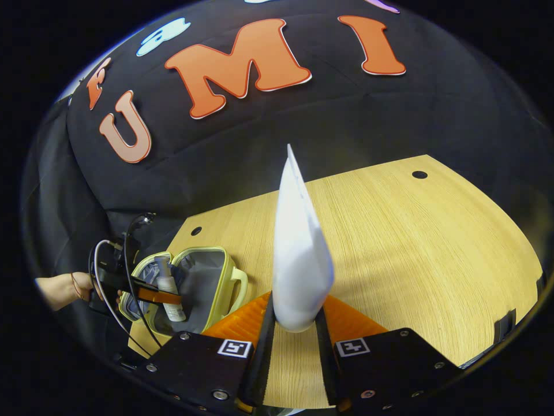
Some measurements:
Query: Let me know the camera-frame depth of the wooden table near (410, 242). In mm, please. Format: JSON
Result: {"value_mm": 314}
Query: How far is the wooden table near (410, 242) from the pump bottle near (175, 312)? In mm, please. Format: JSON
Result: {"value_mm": 534}
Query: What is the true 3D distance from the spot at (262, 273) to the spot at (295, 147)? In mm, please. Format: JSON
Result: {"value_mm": 414}
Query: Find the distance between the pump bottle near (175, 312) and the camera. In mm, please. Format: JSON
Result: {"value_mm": 295}
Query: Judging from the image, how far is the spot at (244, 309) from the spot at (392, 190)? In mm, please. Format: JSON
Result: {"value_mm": 517}
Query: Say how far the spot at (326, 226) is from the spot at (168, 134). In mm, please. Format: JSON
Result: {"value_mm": 580}
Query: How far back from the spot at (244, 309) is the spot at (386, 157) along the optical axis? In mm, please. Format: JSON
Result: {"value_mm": 436}
